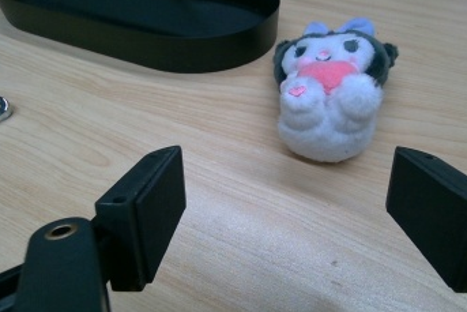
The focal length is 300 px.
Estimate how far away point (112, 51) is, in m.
0.246
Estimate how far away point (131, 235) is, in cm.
6.6
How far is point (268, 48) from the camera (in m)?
0.265
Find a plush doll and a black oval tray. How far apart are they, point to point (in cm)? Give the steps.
Plush doll: pixel (334, 63), depth ~ 15.6 cm
Black oval tray: pixel (125, 32), depth ~ 22.6 cm
Offset across the image ~ 15.0 cm
Depth offset = 22.6 - 15.6 = 7.0 cm
Distance = sqrt(offset across the image**2 + depth offset**2) = sqrt(15.0**2 + 7.0**2) = 16.6 cm
